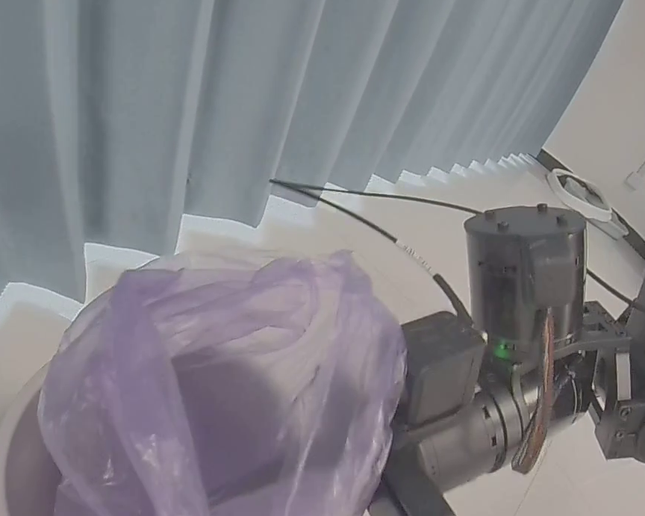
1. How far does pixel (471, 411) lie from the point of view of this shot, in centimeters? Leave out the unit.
17.8
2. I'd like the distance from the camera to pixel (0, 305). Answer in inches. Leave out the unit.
17.9
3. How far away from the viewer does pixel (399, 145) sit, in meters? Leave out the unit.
1.087
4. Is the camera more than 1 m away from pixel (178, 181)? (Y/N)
N.
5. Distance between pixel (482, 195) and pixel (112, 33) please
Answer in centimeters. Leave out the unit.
138.2
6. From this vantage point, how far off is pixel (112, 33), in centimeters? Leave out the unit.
39.5
